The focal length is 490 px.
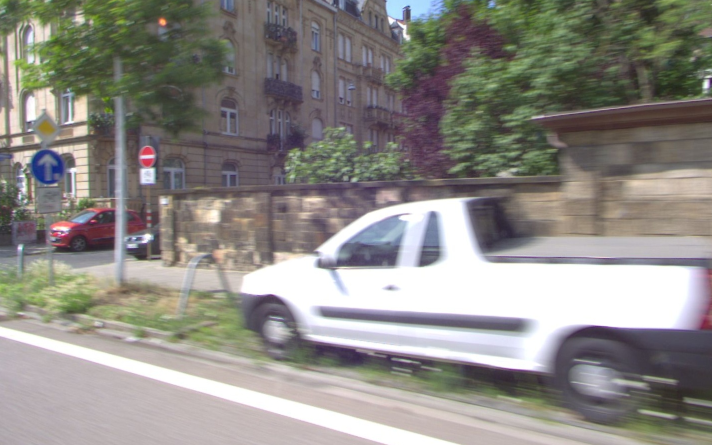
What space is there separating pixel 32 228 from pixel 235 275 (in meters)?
14.8

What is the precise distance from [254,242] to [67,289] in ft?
13.5

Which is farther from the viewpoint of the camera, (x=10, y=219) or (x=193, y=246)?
(x=10, y=219)

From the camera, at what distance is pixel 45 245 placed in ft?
64.3

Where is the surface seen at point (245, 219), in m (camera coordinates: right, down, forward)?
(-2.41, -0.06, 10.71)

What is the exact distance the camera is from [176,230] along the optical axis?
1196 centimetres

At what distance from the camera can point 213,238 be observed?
11256 mm

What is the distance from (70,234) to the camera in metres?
18.3

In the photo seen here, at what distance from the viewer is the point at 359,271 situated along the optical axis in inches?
174

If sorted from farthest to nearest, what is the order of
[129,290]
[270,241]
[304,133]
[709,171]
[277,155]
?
[304,133], [277,155], [270,241], [129,290], [709,171]

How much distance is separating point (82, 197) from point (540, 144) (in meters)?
21.4

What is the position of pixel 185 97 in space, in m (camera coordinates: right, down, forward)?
(-2.60, -1.84, 7.43)

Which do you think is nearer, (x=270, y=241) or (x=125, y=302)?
(x=125, y=302)

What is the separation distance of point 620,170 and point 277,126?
93.7 ft

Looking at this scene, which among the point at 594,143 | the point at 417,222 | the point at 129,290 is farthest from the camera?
the point at 129,290

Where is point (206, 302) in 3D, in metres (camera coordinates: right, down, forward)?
(-2.28, 1.17, 7.51)

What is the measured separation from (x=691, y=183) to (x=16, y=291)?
10055mm

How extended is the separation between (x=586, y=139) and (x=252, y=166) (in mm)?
26483

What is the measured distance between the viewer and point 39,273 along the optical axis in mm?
9576

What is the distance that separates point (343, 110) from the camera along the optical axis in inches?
1590

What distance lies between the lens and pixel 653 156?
6.69 m

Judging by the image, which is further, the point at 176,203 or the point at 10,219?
the point at 10,219

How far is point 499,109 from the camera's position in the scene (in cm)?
1036
